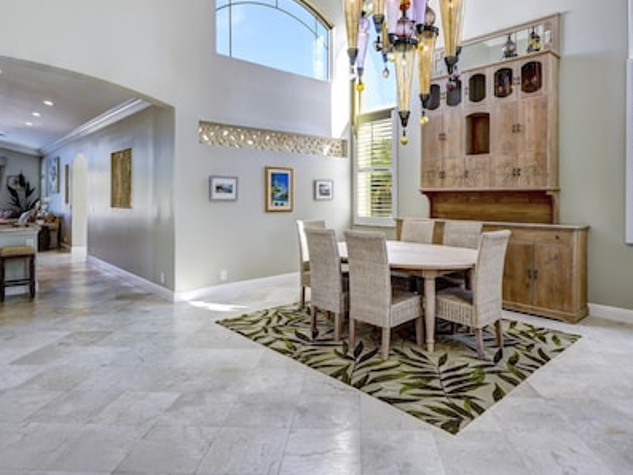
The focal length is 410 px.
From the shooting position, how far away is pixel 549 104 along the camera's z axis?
4.20 meters

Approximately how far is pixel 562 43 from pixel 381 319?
3.73m

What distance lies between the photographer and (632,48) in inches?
149

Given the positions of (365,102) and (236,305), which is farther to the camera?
(365,102)

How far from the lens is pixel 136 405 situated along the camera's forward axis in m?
2.67

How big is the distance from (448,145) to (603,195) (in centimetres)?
179

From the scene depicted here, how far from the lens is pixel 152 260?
5.73m

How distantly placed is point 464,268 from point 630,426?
1.31 metres

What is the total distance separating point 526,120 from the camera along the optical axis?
4.35 meters

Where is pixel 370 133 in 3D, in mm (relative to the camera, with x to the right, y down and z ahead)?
(922, -1762, 6606)

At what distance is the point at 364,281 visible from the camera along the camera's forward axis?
3.24m

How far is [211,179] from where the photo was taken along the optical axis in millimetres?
5303

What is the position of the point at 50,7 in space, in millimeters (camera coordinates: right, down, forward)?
(-2561, -2246, 3912)

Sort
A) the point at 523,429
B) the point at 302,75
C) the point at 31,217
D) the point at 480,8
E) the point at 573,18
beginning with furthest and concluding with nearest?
the point at 31,217 → the point at 302,75 → the point at 480,8 → the point at 573,18 → the point at 523,429

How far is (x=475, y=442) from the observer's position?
7.14ft

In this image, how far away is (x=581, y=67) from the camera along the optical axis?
4.12m

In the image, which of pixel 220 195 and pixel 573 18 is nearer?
pixel 573 18

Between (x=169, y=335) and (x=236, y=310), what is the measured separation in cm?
93

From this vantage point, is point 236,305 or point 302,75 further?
point 302,75

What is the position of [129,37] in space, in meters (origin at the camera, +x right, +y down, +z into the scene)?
(-2.05, -2.23, 4.46)

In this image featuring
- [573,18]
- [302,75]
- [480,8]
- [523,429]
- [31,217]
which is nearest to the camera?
[523,429]

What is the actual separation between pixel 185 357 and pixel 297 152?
3.65m

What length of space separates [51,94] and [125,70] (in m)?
2.40
